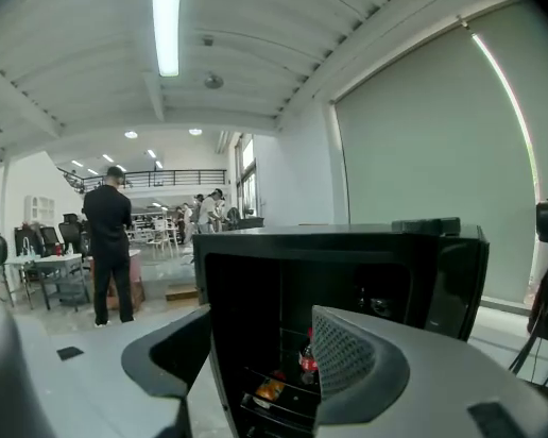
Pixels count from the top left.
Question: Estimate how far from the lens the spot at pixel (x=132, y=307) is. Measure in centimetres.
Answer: 117.5

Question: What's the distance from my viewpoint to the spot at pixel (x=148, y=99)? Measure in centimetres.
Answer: 162.7

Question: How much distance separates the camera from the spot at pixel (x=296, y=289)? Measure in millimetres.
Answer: 523

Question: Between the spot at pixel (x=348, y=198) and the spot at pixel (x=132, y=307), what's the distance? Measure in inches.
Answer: 109.5

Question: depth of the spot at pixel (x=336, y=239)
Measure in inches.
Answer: 7.2

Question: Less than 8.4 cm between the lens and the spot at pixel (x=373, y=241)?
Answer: no

